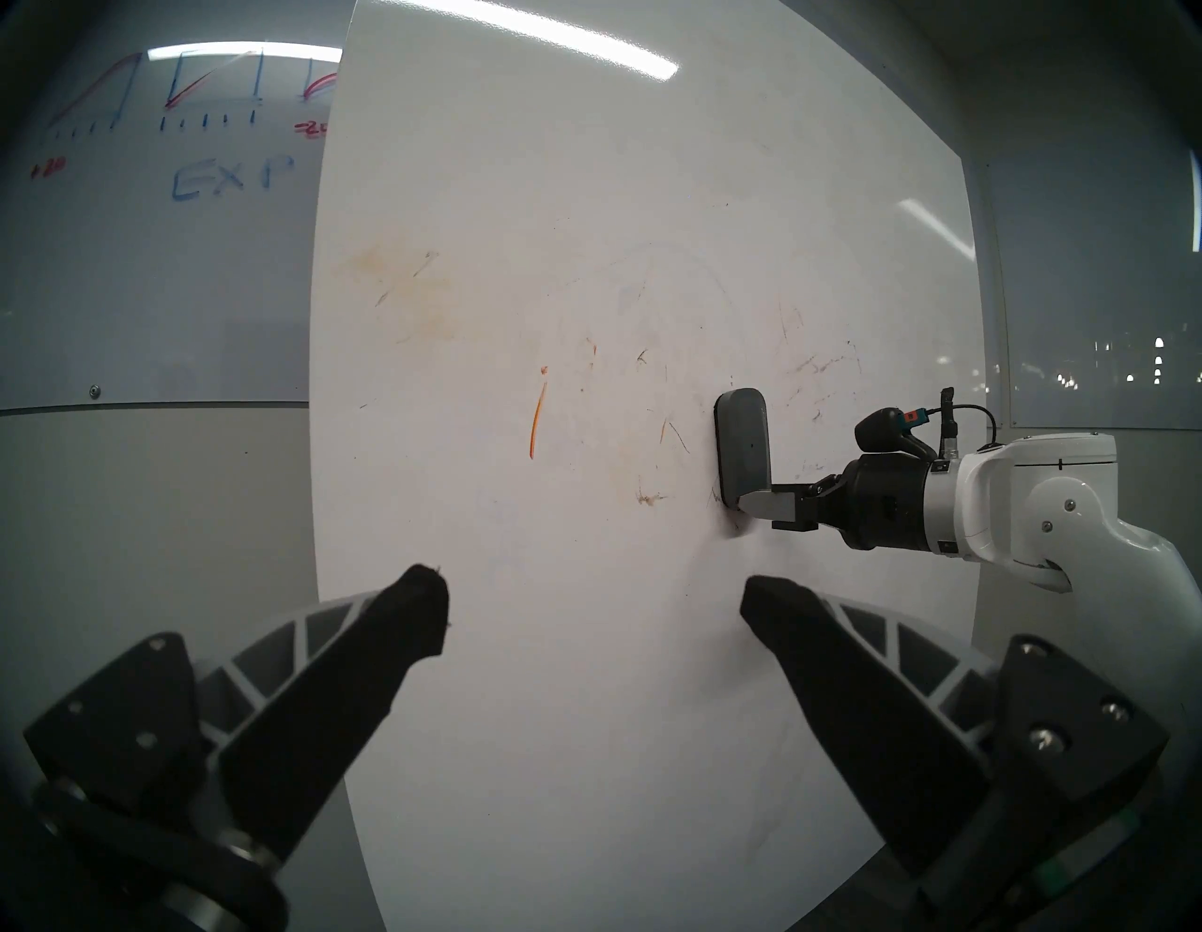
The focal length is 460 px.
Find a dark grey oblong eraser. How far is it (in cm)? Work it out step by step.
Location: (740, 412)
Endpoints: (738, 389), (746, 493)
Span in pixels = √((746 - 738)² + (493 - 389)²) = 104 px
True span ≈ 10.5 cm
Depth = focal length · true span / span in pixels = 460 · 10.5 / 104 = 46.4 cm
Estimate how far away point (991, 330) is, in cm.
170.1
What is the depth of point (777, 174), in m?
0.503
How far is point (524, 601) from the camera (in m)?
0.361
